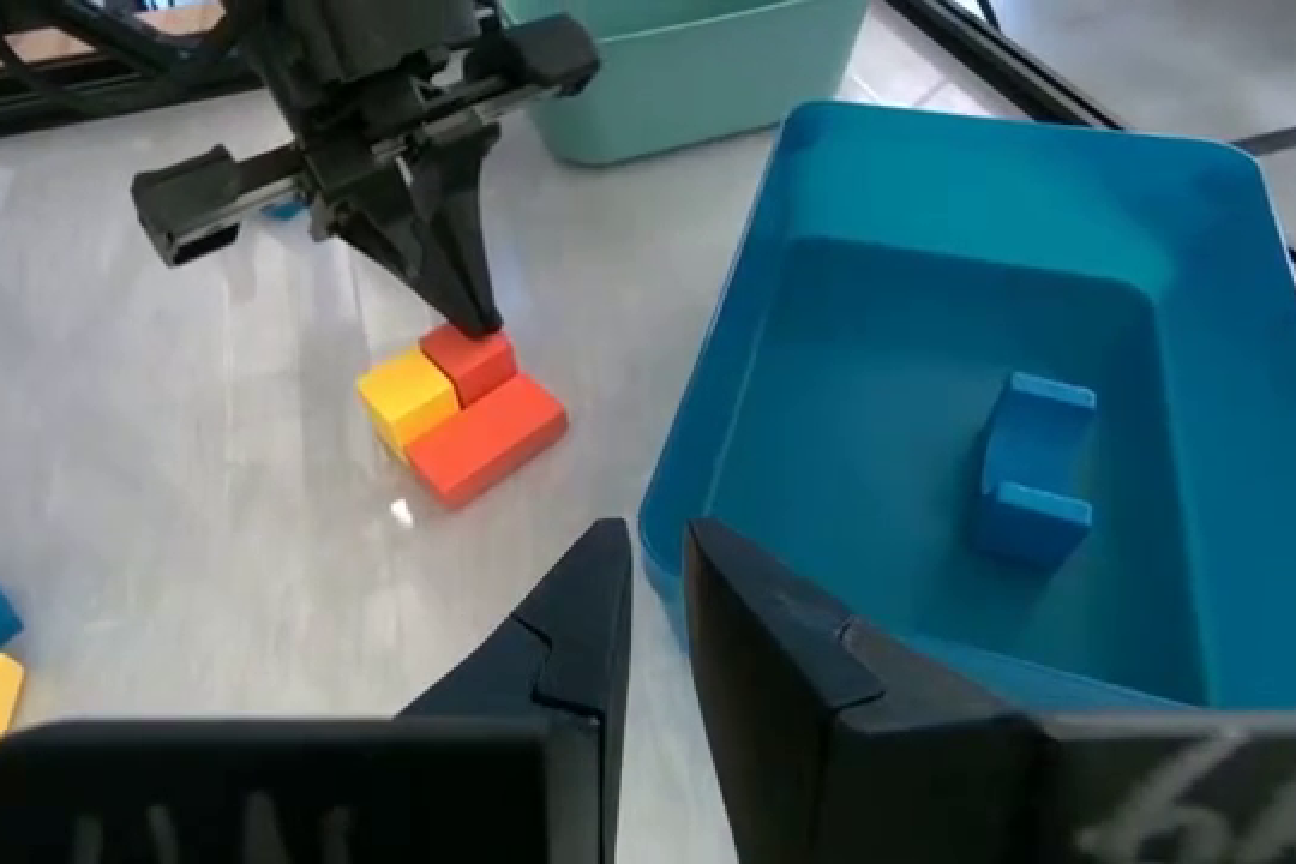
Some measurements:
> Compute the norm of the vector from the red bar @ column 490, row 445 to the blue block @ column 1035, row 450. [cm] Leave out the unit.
19.9
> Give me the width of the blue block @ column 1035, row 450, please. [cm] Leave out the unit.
3.3
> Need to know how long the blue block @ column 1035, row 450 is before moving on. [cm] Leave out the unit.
6.6
